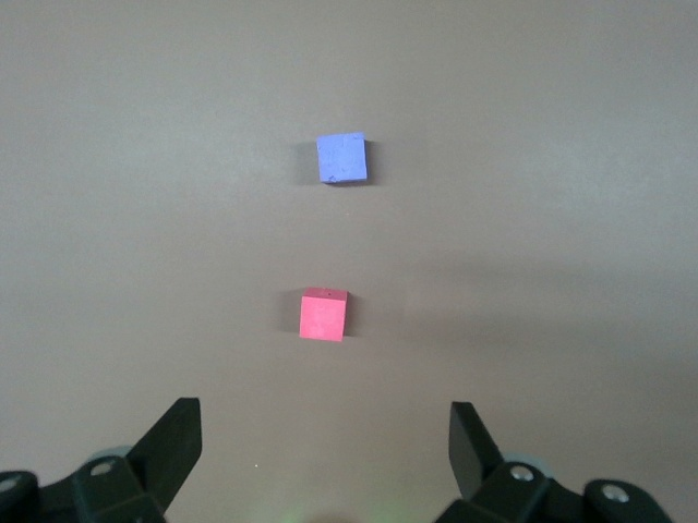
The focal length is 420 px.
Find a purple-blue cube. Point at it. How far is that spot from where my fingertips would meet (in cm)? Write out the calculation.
Where the fingertips would meet: at (325, 425), depth ≈ 16.4 cm
Purple-blue cube: at (340, 151), depth ≈ 54.9 cm
Ahead = object depth − fingertip depth = 54.9 − 16.4 = 38.5 cm
Right of the fingertips ≈ -0.5 cm
Down from the fingertips ≈ -21.1 cm
Straight-line distance = √(ahead² + right² + down²) = √(38.5² + (-0.5)² + (-21.1)²) = 43.9 cm
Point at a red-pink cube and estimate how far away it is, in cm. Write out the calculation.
Position in the image: (323, 305)
Opposite edges: (320, 339), (325, 288)
Span in pixels = √((325 − 320)² + (339 − 288)²) = 51 px
Actual span ≈ 7.3 cm
Distance from the camera = focal length × actual span ÷ span in pixels = 420 × 7.3 ÷ 51 = 60.1 cm
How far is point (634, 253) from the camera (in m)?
0.615
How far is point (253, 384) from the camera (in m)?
0.664
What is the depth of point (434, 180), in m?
0.608
